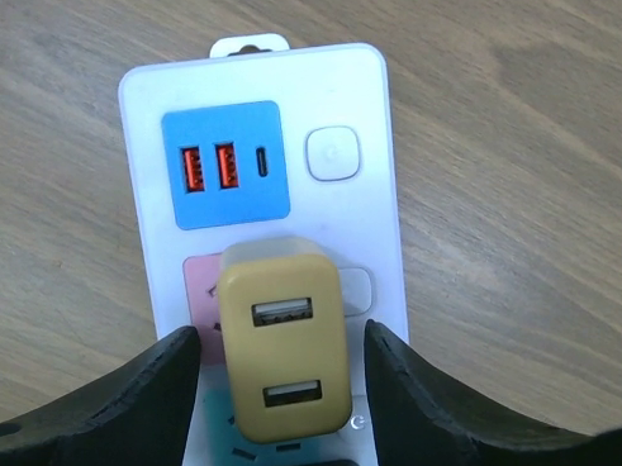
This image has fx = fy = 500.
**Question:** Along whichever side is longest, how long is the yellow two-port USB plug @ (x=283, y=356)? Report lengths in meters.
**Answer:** 0.048 m

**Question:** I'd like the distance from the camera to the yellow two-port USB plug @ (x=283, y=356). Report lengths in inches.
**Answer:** 5.0 in

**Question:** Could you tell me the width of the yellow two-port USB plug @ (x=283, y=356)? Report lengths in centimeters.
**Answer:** 3.1 cm

